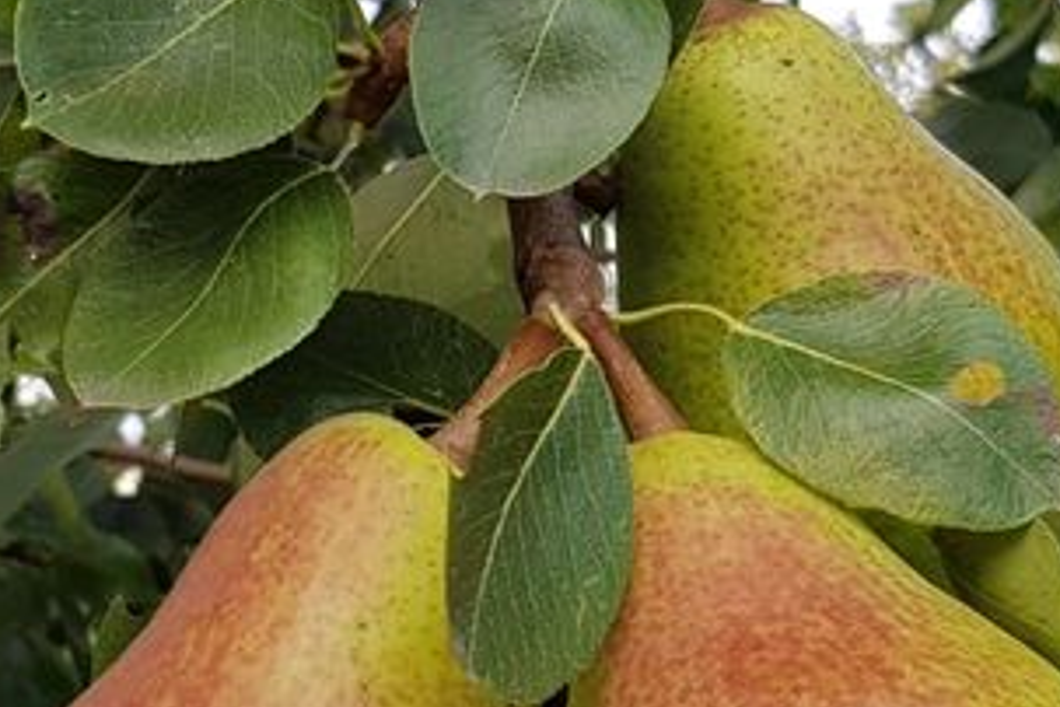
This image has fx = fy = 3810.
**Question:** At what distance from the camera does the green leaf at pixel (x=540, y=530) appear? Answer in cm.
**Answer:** 46.7 cm

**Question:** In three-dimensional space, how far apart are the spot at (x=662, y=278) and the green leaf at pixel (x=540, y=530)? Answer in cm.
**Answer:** 9.3 cm

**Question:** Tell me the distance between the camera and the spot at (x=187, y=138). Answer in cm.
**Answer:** 48.8 cm

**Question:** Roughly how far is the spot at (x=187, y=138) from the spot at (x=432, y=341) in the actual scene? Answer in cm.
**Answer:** 5.9 cm

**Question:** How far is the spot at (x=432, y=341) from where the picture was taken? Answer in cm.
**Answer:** 53.2 cm

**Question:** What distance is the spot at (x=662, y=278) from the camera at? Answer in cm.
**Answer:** 55.1 cm

